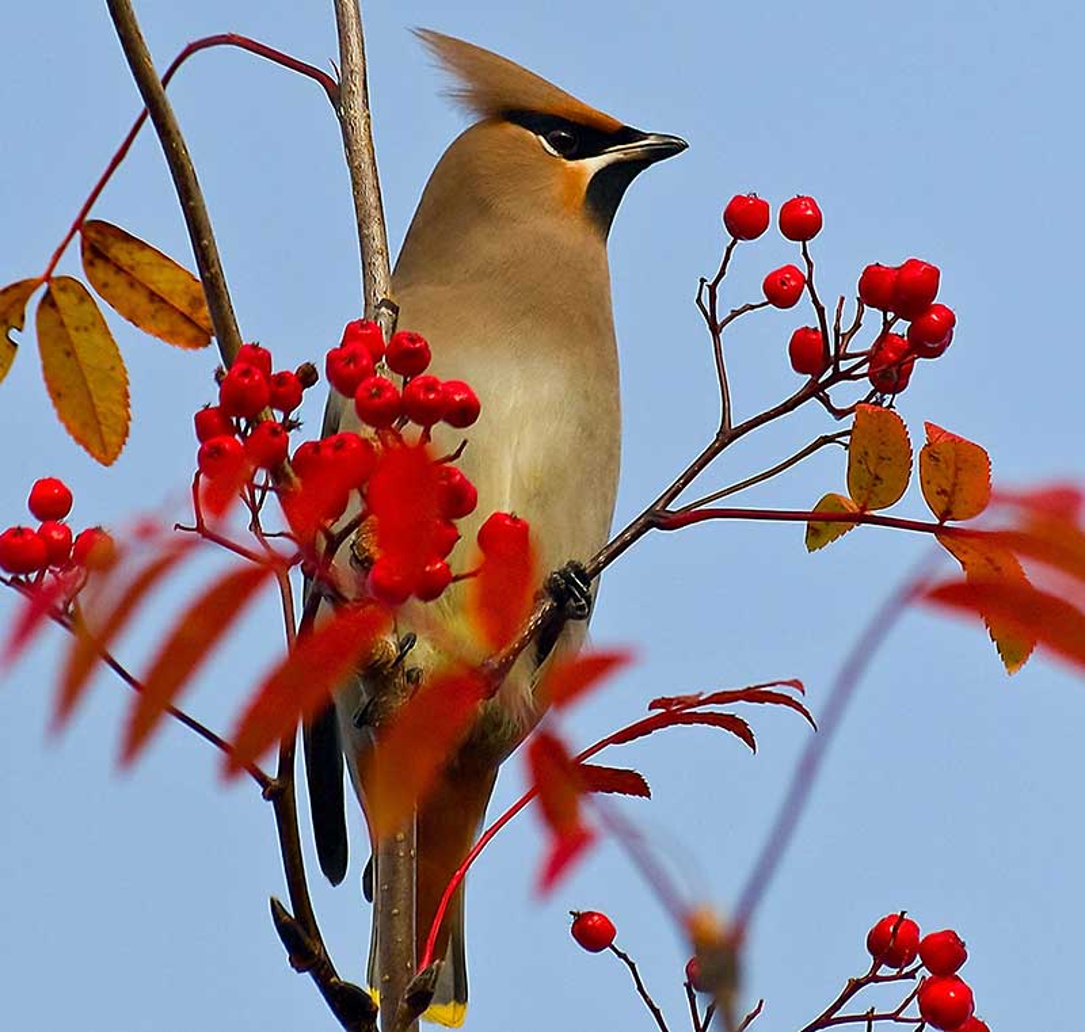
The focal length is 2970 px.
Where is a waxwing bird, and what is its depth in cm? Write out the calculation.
Position in the image: (530, 423)
Edges: (429, 1013), (551, 84)
Apparent size = sqrt((551 - 429)**2 + (1013 - 84)**2) = 937 px
Actual size ~ 17.0 cm
Depth = focal length * actual size / apparent size = 2970 * 17.0 / 937 = 53.9 cm
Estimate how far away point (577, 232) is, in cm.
55.7
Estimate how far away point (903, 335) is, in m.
0.370
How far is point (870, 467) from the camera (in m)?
0.333
